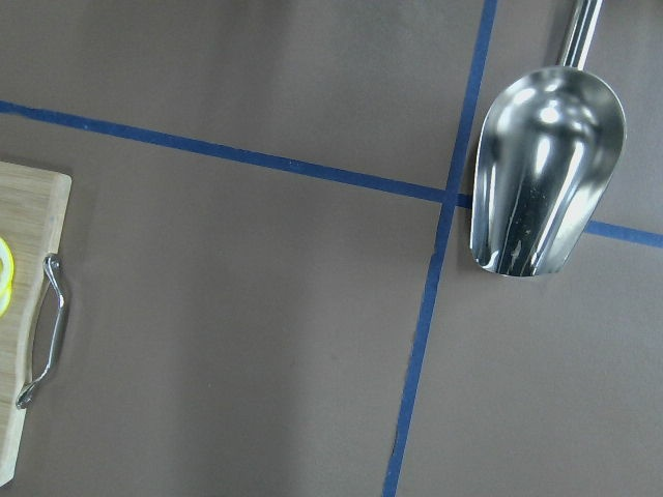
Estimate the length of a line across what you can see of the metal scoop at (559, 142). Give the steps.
Physical size ≈ 9.7 cm
Edge pixels: (488, 110), (615, 167)
Size in the image = √((615 − 488)² + (167 − 110)²) = 139 px
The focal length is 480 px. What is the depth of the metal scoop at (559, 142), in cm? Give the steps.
Depth = focal length × physical size / size in the image = 480 × 9.7 / 139 = 33.5 cm
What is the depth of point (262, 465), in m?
0.369
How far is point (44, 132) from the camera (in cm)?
37.3
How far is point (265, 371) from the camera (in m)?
0.370
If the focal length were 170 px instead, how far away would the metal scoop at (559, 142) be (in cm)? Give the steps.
Depth = focal length × physical size / size in the image = 170 × 9.7 / 139 = 11.9 cm
